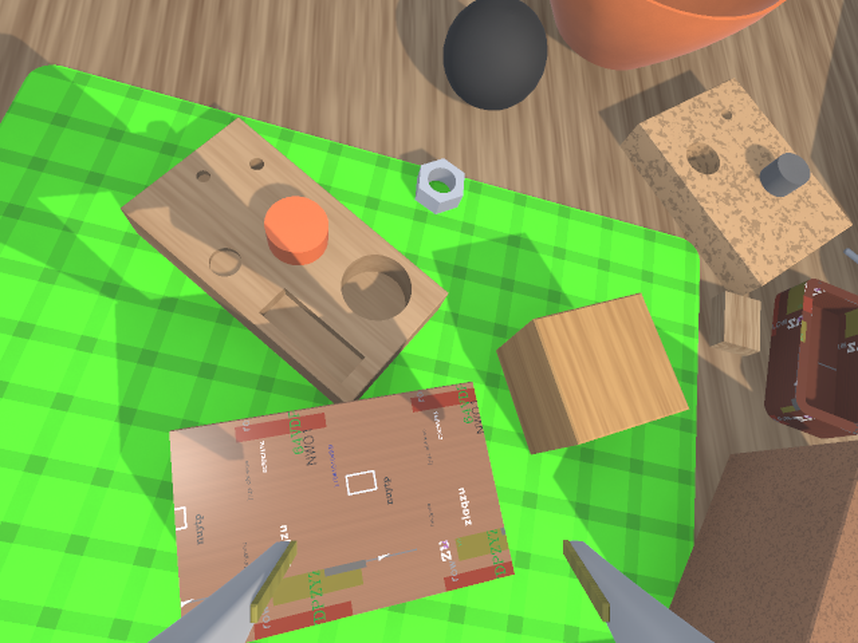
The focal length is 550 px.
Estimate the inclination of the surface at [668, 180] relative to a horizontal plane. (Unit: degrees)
90°

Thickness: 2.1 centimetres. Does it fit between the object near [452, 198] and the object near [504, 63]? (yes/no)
yes

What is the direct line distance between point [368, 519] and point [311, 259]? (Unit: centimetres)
12.8 centimetres

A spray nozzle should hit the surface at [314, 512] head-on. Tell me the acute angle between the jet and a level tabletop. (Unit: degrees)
90°

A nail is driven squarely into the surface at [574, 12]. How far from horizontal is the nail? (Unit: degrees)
28°

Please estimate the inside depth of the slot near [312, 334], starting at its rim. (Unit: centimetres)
0.9 centimetres

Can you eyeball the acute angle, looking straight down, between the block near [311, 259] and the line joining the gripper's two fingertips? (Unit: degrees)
39°

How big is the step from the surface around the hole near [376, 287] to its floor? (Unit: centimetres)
2.2 centimetres

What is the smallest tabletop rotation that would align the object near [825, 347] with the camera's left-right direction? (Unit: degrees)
72°

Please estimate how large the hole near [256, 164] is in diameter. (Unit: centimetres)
0.7 centimetres

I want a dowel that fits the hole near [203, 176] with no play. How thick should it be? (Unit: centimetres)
0.7 centimetres

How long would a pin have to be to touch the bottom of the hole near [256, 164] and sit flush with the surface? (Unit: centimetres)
1.0 centimetres

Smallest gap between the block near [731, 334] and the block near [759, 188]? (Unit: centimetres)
0.3 centimetres

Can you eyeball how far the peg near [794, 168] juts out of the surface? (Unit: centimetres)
1.5 centimetres

